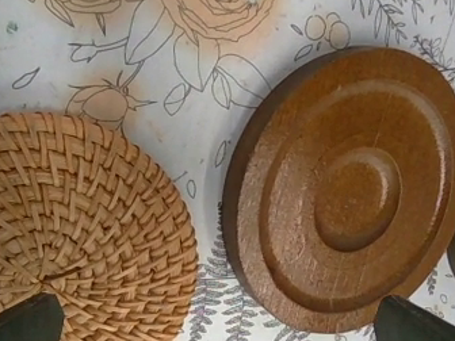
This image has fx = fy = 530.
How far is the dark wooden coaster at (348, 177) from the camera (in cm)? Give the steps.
Actual size ≈ 10.5 cm
Edge pixels: (280, 318), (411, 56)
Size in the image = √((411 − 280)² + (318 − 56)²) = 293 px
Distance from the camera = focal length × actual size ÷ size in the image = 530 × 10.5 ÷ 293 = 19.0 cm
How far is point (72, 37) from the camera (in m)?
0.144
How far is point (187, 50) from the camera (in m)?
0.160
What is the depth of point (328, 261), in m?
0.201
